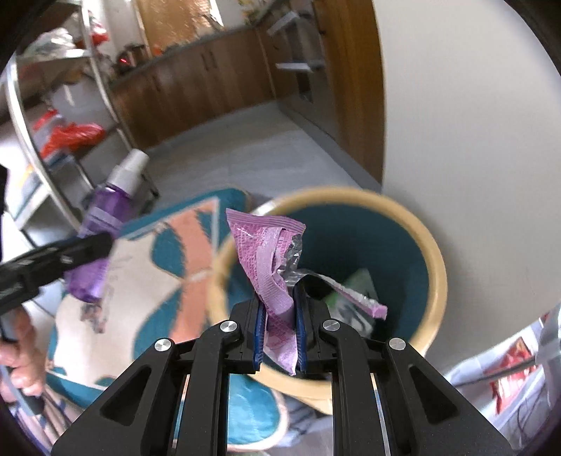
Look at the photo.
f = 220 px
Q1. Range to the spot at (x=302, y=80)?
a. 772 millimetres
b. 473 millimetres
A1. a

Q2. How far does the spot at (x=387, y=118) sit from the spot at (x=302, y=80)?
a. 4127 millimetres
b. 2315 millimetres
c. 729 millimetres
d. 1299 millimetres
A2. c

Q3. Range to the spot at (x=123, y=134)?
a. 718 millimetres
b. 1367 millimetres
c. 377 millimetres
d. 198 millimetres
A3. a

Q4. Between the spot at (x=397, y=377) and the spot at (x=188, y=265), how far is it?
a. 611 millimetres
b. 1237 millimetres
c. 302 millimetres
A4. c

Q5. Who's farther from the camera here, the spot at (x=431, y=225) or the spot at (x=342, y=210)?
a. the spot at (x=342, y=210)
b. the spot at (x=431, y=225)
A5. a

